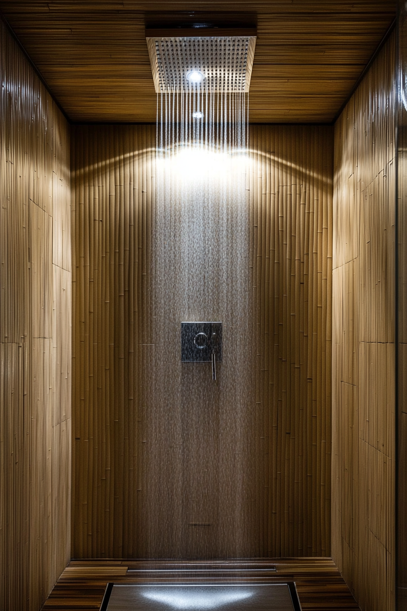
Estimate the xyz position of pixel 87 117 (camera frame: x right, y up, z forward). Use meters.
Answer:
(-0.74, 1.21, 3.51)

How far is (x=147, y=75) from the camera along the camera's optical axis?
2.94 m

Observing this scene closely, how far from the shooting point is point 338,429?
3385 mm

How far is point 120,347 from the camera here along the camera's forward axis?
356 cm

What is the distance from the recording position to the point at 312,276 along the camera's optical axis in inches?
141

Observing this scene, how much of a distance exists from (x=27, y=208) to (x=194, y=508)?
2.10 metres

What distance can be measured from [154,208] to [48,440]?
5.21 feet

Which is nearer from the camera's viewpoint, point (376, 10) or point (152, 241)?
point (376, 10)

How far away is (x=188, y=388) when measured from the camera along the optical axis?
3514 millimetres

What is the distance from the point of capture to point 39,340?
9.43 feet

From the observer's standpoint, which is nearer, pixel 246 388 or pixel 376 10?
pixel 376 10

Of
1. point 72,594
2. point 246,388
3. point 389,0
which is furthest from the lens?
point 246,388

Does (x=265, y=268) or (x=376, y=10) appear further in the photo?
(x=265, y=268)

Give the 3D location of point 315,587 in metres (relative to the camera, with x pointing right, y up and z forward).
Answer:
(0.63, -1.60, 3.10)

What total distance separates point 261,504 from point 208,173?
7.10 ft

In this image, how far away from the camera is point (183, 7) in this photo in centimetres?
235

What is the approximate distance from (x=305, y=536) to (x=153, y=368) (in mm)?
1460

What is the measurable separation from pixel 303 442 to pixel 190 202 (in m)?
1.71

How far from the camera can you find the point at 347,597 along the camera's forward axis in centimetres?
301

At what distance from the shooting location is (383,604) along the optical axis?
252 cm

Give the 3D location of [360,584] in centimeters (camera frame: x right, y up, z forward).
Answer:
(83, -148, 289)

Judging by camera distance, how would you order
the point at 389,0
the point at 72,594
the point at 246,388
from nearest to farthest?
the point at 389,0, the point at 72,594, the point at 246,388

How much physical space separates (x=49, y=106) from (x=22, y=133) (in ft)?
1.95
